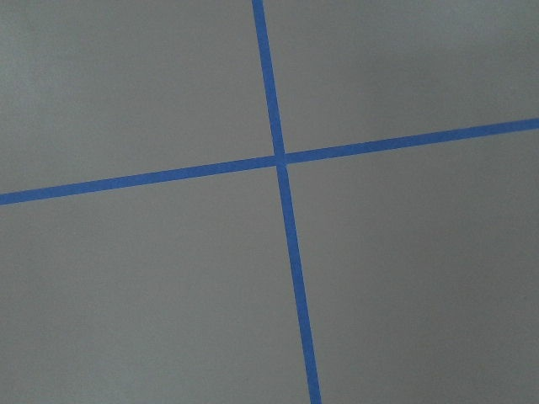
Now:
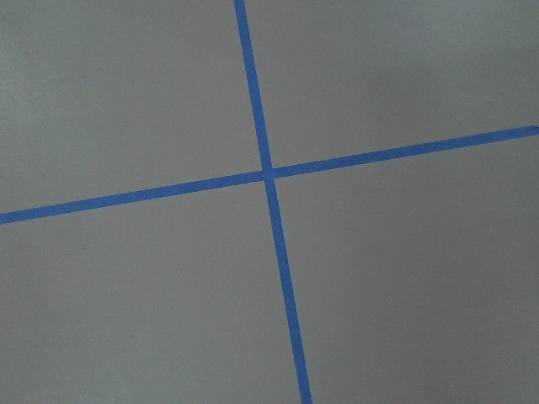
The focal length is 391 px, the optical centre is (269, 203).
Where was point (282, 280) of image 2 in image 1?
[292, 269]
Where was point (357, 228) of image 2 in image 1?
[371, 217]
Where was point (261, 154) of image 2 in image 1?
[273, 139]
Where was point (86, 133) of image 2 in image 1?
[92, 112]
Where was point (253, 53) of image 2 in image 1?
[267, 34]
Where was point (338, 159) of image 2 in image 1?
[352, 146]
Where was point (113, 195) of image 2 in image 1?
[119, 178]
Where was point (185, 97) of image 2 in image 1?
[196, 77]
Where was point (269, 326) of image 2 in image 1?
[278, 316]
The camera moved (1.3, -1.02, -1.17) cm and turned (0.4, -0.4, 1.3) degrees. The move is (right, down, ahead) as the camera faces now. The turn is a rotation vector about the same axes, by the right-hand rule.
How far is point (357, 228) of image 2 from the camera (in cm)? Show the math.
Same point in image 1: (371, 217)
Lens distortion: small
Without the rotation = (371, 217) rotated by (-0.4, 0.4, -1.3) degrees = (374, 217)
Parallax in x = 374 − 357 = 17 px
Pixels from centre = 374 − 269 = 105 px
Depth = (focal length × move right − pixels from centre × move ahead) / parallax = (391 × 1.3 − 105 × (-1.17)) / 17 = (508.3 − (-122.85)) / 17 = 631.15 / 17 = 37.1 cm
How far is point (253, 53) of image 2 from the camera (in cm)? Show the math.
Same point in image 1: (267, 34)
Lens distortion: small
Without the rotation = (267, 34) rotated by (-0.4, 0.4, -1.3) degrees = (266, 37)
Parallax in y = 37 − 53 = -16 px
Pixels from centre = 37 − 203 = -166 px
Depth = (focal length × move down − pixels from centre × move ahead) / parallax = (391 × (-1.02) − (-166) × (-1.17)) / (-16) = (-398.82 − 194.22) / (-16) = -593.04 / (-16) = 37.1 cm
